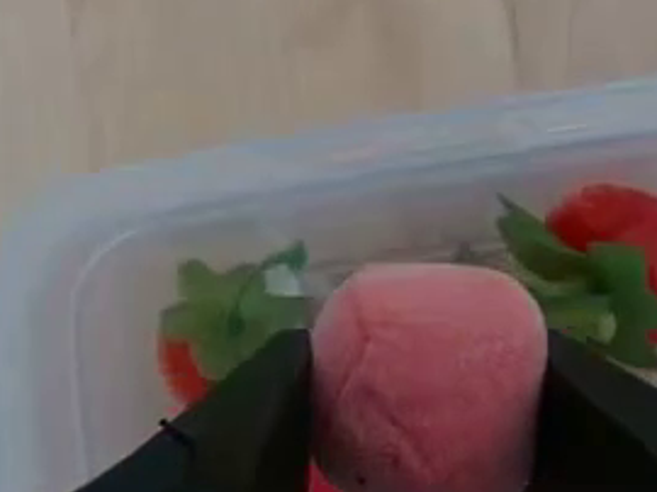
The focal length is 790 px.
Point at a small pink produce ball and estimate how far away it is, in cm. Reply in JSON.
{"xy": [427, 332], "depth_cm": 9.1}
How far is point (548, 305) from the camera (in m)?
0.129
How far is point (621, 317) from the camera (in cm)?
12.9
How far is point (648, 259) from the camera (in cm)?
13.1
